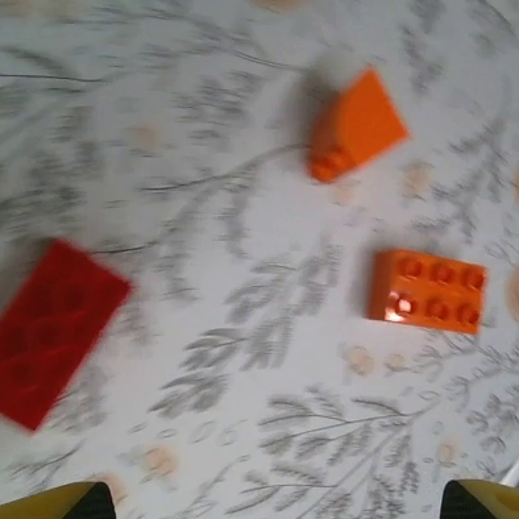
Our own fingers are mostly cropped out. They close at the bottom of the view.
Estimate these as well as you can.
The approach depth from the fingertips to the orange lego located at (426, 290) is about 13.7 centimetres.
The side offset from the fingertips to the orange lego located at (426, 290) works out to 6.7 centimetres to the right.
